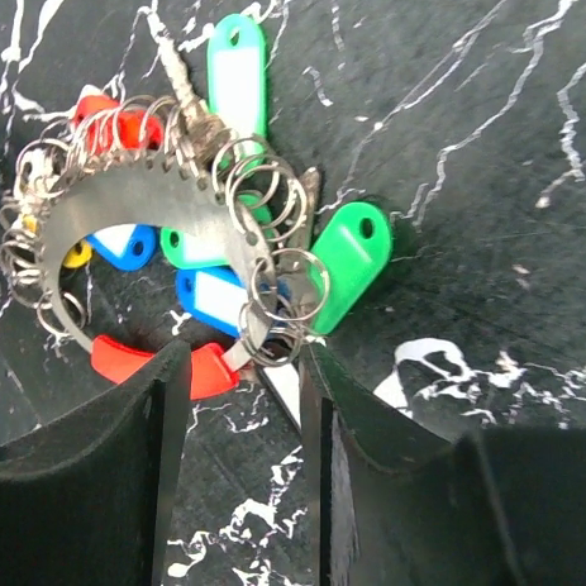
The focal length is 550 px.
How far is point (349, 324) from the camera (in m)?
0.17
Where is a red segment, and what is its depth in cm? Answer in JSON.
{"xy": [118, 361], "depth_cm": 22.7}
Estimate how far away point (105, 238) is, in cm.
21.5
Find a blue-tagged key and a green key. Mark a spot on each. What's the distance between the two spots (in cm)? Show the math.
Blue-tagged key: pixel (125, 243), depth ≈ 21.0 cm
Green key: pixel (353, 247), depth ≈ 15.6 cm
Difference across the image ≈ 7.9 cm
Depth difference = 21.0 - 15.6 = 5.4 cm
Total distance = sqrt(difference across the image^2 + depth difference^2) = sqrt(7.9^2 + 5.4^2) = 9.6 cm
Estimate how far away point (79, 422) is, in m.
0.09
